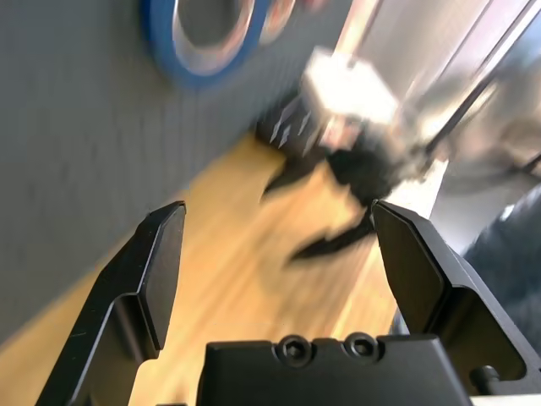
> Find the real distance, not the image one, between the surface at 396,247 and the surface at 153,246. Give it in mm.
approx 76 millimetres
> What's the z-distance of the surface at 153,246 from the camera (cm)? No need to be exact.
9 centimetres from the camera.
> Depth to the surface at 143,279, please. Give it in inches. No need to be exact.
3 inches from the camera.
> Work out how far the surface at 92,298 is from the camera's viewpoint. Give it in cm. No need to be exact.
Around 8 centimetres.
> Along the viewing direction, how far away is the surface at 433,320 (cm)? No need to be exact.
I'd estimate 9 centimetres.
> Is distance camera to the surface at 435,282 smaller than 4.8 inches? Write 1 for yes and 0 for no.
1
